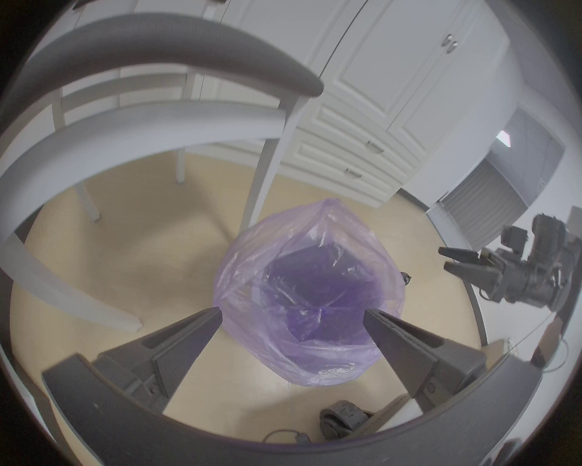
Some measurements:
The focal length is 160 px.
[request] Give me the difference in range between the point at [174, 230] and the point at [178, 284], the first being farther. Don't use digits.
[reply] Seventy-two millimetres
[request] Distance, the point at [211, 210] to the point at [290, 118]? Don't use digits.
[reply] Four hundred twenty-three millimetres
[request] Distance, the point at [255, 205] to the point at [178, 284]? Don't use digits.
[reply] Two hundred eighty-two millimetres
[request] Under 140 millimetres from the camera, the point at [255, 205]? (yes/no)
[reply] No
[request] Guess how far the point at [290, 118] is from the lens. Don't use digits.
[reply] One hundred seventy-eight millimetres
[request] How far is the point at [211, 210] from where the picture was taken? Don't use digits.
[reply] Four hundred ninety-seven millimetres
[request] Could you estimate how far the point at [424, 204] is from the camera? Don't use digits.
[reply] One thousand eight hundred fifty-two millimetres
